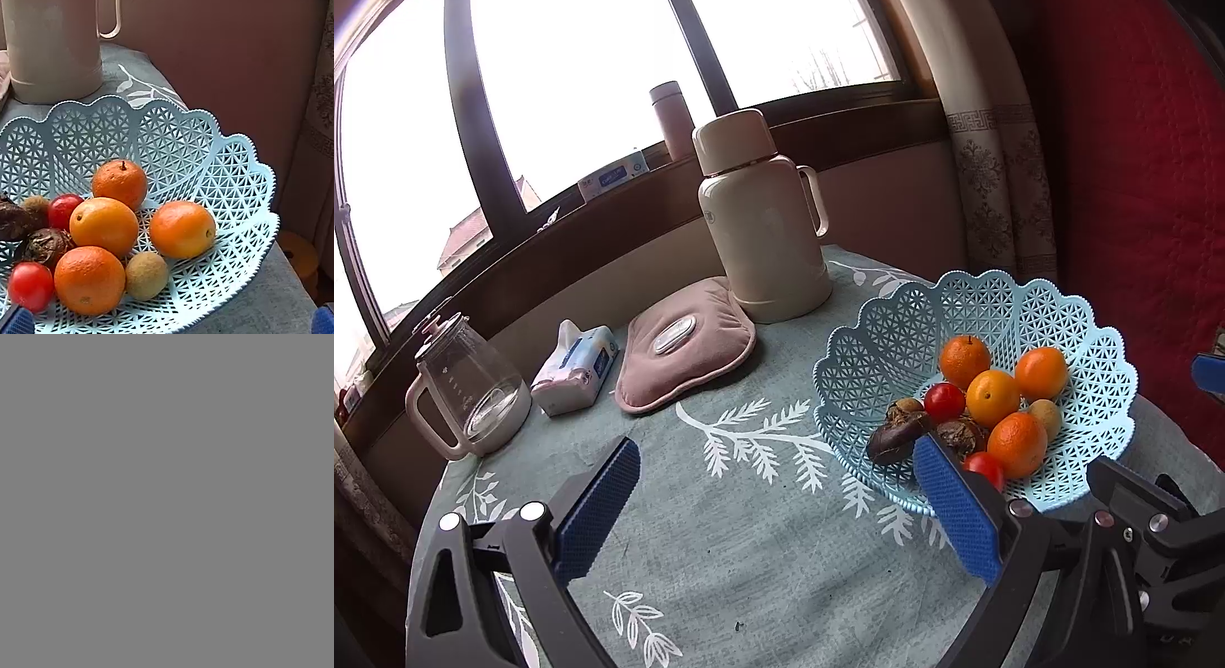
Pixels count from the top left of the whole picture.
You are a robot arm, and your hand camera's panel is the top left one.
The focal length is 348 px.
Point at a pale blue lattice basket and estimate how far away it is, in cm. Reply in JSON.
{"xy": [214, 173], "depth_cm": 25.2}
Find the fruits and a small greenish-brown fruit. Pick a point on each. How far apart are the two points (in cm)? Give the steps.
Fruits: pixel (103, 226), depth ≈ 19.8 cm
Small greenish-brown fruit: pixel (147, 274), depth ≈ 19.1 cm
Offset in the image plane ≈ 3.7 cm
Depth offset = 19.8 - 19.1 = 0.7 cm
Straight-line distance = sqrt(offset in the image plane^2 + depth offset^2) = sqrt(3.7^2 + 0.7^2) = 3.8 cm
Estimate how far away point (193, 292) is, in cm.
19.1
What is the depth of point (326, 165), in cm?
83.9
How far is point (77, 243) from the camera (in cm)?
20.0
